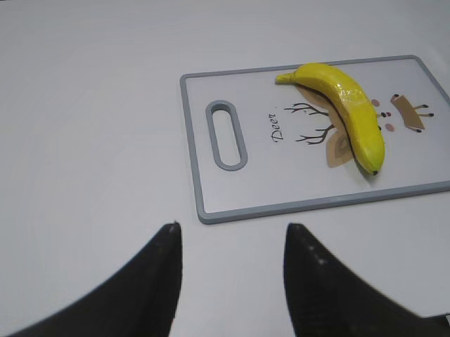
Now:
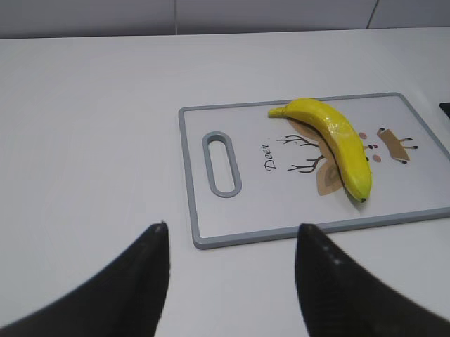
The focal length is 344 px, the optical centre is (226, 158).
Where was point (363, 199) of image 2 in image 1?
[375, 172]
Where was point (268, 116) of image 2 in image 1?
[276, 82]
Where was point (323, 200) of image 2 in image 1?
[332, 172]
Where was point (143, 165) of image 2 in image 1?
[145, 137]
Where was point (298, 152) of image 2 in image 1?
[307, 122]
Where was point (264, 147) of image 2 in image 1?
[270, 116]
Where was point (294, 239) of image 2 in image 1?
[302, 213]
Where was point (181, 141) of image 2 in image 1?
[184, 111]
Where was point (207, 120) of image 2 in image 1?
[210, 88]
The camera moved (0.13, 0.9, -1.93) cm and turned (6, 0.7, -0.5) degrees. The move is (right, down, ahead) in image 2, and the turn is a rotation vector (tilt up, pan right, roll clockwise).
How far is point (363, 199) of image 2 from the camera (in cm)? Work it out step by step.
Match in image 1: (375, 172)
Lens distortion: small
With the camera's turn undone = (375, 172) rotated by (-6, -0.7, 0.5) degrees = (371, 209)
Parallax in y = 209 − 199 = 10 px
Pixels from centre = 209 − 158 = 51 px
Depth = (focal length × move down − pixels from centre × move ahead) / parallax = (344 × 0.9 − 51 × (-1.93)) / 10 = (309.6 − (-98.43)) / 10 = 408.03 / 10 = 40.8 cm
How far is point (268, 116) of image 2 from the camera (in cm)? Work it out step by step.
Match in image 1: (276, 82)
Lens distortion: small
With the camera's turn undone = (276, 82) rotated by (-6, -0.7, 0.5) degrees = (271, 120)
Parallax in y = 120 − 116 = 4 px, too small to triangulate
Depth ≈ 51.5 cm
